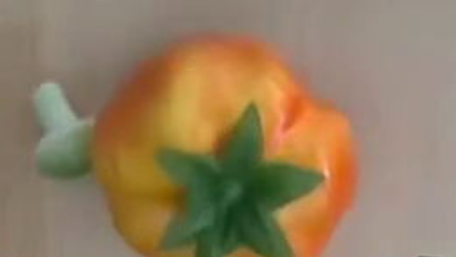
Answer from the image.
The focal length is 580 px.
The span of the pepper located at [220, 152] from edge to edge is 7.6cm.
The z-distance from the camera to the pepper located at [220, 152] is 15.6cm.
